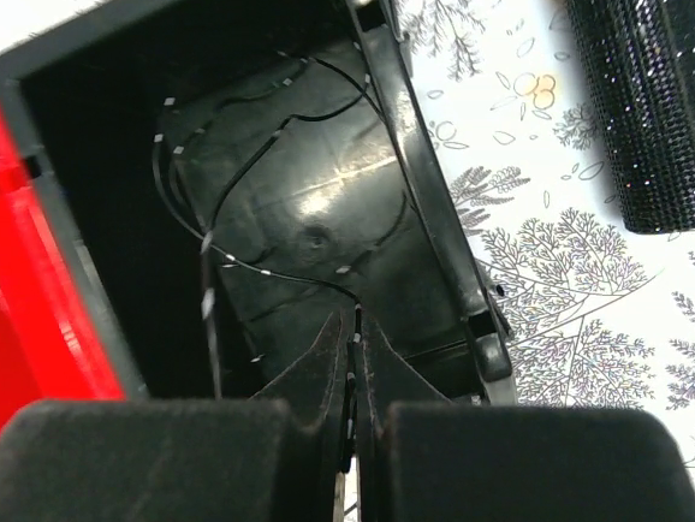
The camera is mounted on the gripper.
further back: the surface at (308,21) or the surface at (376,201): surface at (376,201)
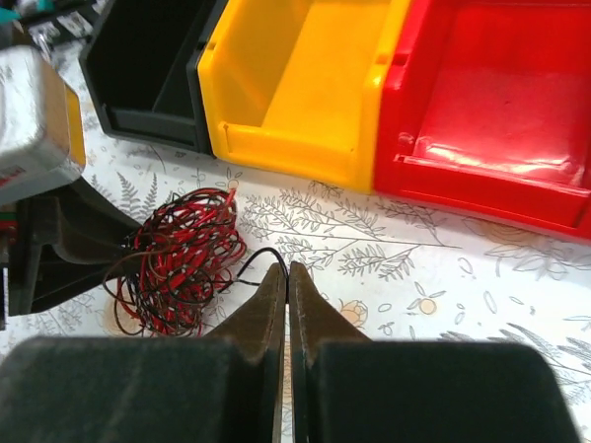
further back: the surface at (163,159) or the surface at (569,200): surface at (163,159)
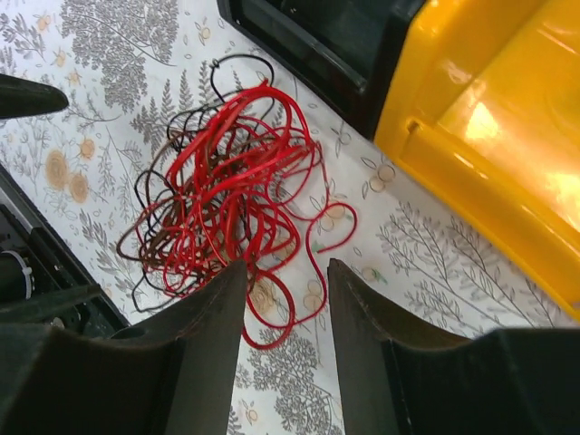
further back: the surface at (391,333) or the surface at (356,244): surface at (356,244)
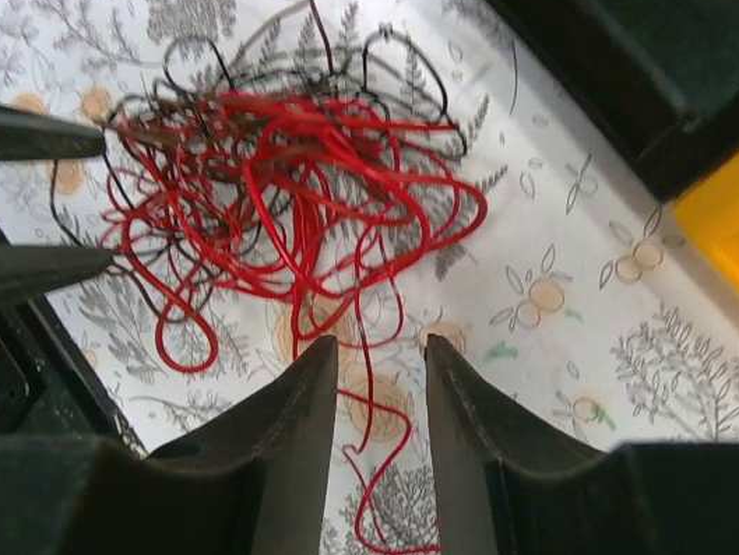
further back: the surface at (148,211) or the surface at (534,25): surface at (148,211)
